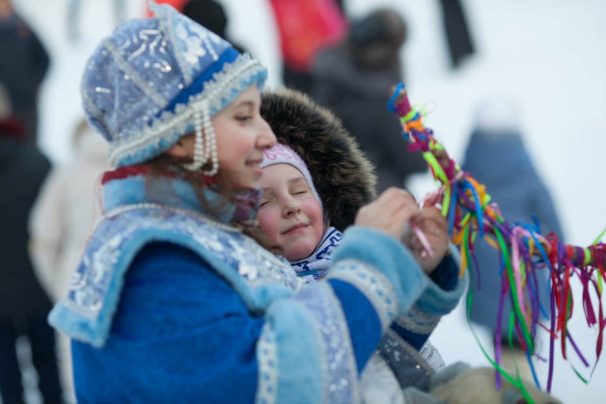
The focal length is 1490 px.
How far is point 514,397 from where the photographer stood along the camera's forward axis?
2803 millimetres

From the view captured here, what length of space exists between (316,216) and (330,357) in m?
1.45

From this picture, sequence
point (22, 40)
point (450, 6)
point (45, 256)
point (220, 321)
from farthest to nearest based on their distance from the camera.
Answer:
point (450, 6) → point (22, 40) → point (45, 256) → point (220, 321)

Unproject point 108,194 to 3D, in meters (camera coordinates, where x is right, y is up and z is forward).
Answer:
(-0.39, 0.01, 2.95)

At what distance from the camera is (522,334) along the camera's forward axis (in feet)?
9.95

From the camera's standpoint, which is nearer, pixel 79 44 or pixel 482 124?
pixel 482 124

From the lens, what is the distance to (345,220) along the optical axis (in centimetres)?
428

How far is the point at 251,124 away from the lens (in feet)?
9.55

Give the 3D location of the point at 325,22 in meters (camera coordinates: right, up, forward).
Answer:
(0.20, 1.57, 12.97)

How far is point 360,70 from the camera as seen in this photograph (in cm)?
845

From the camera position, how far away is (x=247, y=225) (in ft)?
9.98

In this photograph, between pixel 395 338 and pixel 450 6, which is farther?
pixel 450 6

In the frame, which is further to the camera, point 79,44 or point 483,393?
point 79,44

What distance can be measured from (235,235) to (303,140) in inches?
51.8

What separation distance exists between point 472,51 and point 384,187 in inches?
306

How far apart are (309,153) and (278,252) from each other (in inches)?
42.2

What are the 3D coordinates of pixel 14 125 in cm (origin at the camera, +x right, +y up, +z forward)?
(-164, 43, 842)

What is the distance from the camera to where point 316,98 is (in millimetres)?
9102

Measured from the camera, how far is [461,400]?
9.25 feet

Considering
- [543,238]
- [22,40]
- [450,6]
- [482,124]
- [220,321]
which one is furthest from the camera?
[450,6]

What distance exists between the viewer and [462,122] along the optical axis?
1410 cm

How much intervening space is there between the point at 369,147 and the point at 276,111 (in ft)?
12.8

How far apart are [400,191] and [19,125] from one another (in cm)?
592
